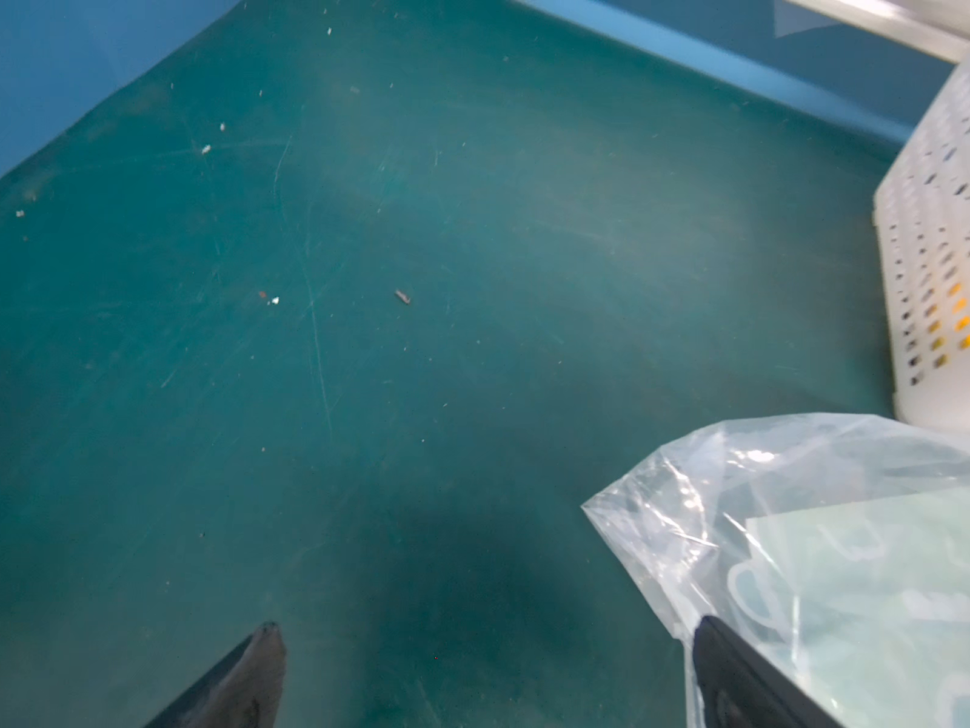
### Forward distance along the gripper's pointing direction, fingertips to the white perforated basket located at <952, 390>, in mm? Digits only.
94

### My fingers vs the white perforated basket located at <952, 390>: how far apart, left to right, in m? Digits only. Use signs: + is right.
0.203

